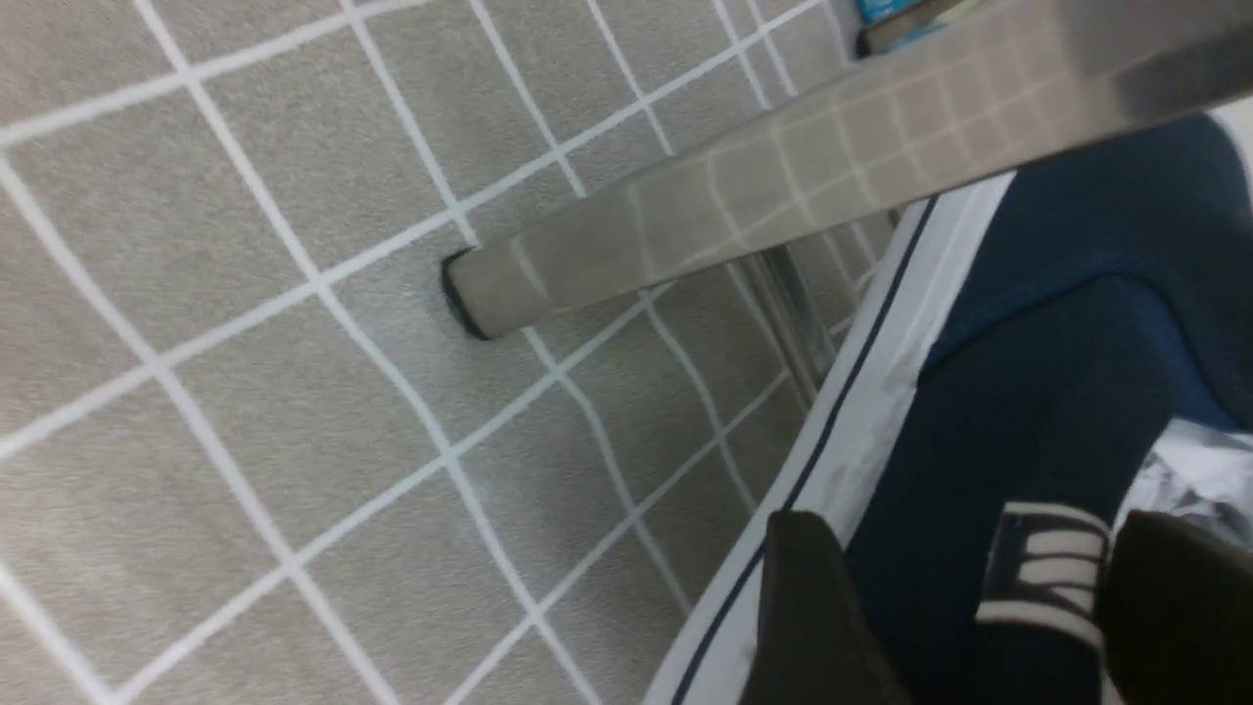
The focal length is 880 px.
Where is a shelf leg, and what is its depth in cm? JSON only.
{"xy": [743, 196], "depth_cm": 13.9}
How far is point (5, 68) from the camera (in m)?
0.158
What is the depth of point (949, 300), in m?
0.176
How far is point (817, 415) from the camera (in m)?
0.178
